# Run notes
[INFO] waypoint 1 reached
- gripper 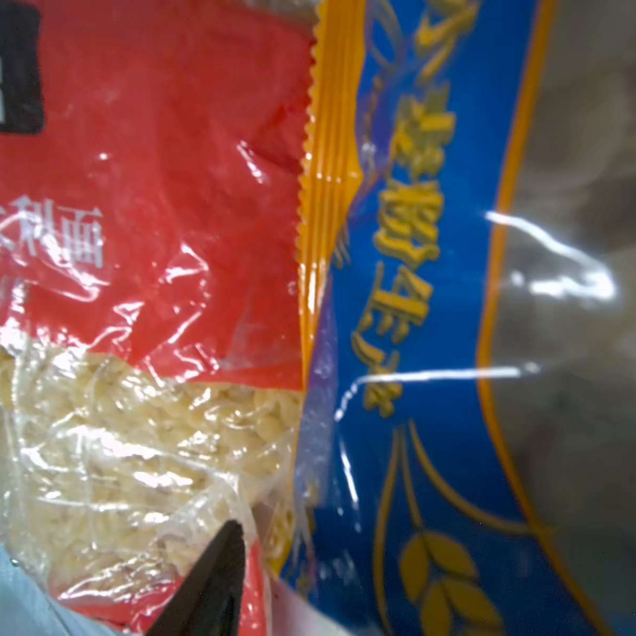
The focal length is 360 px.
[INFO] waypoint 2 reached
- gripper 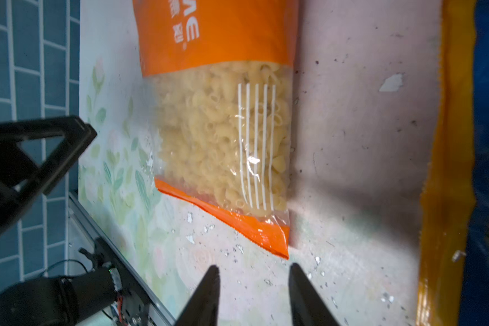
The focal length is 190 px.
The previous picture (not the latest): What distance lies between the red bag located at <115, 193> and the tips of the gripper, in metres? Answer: 0.090 m
